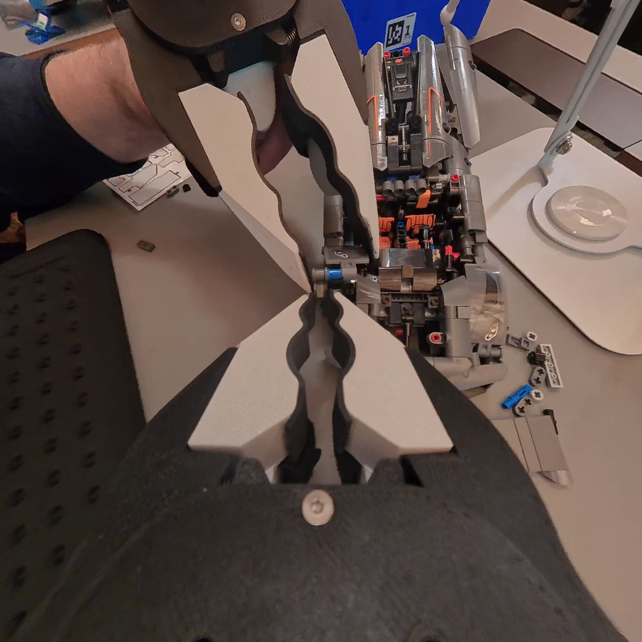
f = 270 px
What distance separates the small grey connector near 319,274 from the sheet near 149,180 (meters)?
It comes to 0.295 meters.
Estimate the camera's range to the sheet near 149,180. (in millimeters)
Depth: 312 millimeters.
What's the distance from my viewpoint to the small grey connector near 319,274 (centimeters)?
14.3 centimeters.
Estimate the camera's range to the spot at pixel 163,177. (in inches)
Close to 12.3 inches.
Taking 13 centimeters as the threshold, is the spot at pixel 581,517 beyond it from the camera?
yes
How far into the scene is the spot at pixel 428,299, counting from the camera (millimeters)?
Its depth is about 178 millimeters.
